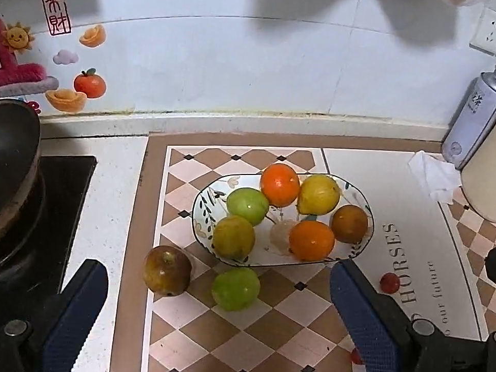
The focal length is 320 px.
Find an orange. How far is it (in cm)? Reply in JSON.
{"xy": [279, 179], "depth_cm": 44.1}
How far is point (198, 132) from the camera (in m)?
0.59
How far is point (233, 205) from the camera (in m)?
0.43
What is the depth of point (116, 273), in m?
0.41
